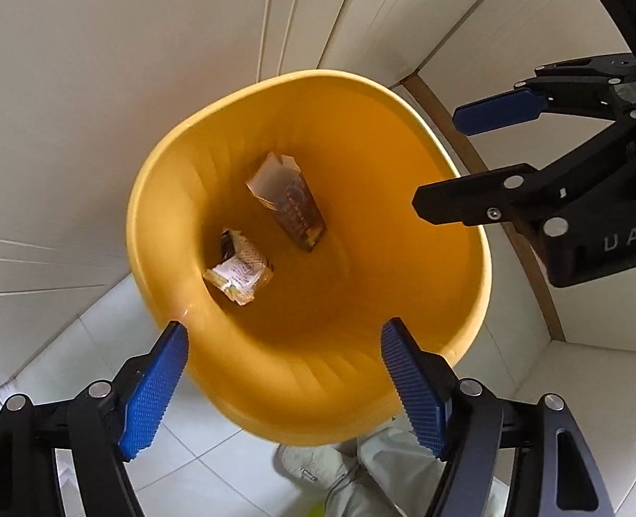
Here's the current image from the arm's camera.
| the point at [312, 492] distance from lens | 0.658 m |
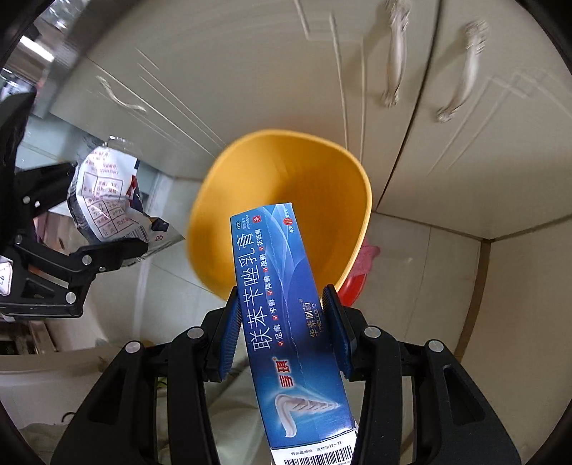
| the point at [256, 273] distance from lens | 0.110 m |
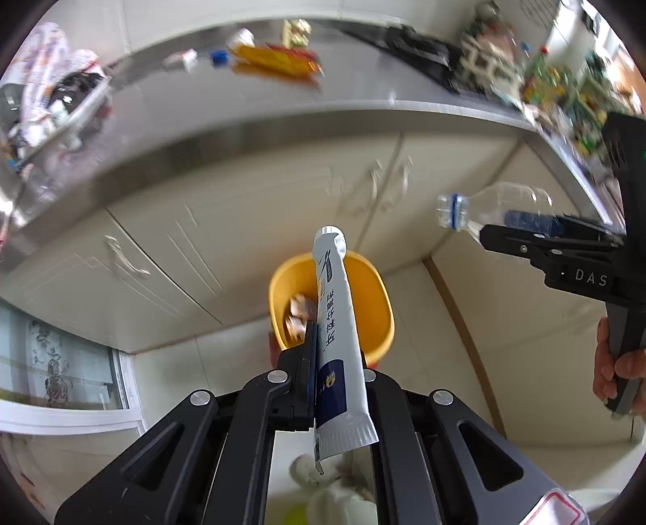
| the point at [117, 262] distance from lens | 0.315 m |
